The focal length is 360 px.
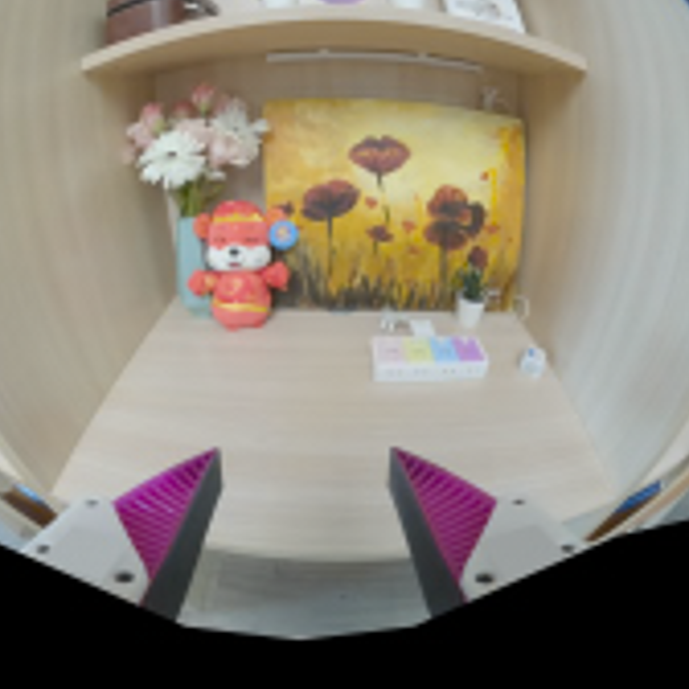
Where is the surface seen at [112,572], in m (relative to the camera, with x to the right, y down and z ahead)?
(-0.054, 0.059, 0.060)

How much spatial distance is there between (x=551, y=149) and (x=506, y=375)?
0.40 m

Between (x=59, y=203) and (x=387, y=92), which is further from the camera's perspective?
(x=387, y=92)

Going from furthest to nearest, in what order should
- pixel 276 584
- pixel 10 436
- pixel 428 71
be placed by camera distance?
1. pixel 276 584
2. pixel 428 71
3. pixel 10 436

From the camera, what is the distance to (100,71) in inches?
12.96

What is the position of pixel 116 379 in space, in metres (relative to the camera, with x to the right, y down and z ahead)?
(-0.379, 0.066, 0.516)

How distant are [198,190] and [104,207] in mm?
170

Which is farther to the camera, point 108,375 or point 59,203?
point 108,375

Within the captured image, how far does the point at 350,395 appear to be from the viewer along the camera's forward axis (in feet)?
1.69

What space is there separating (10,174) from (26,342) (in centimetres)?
20.7

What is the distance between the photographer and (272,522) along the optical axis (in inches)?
13.81

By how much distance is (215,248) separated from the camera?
0.56 metres

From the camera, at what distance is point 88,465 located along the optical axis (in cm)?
37.2

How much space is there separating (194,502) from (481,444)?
0.41 metres

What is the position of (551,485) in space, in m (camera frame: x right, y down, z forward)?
(0.272, 0.186, 0.376)

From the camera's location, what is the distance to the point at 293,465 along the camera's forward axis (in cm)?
41.7

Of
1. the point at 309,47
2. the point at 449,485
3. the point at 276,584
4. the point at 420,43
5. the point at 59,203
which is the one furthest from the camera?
the point at 276,584

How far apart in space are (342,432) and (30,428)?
40.8 cm

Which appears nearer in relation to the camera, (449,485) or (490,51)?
(449,485)

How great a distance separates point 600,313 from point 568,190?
0.21m

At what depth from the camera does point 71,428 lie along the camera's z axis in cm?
38.9

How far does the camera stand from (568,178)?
454mm

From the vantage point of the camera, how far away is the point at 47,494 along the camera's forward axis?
0.31m
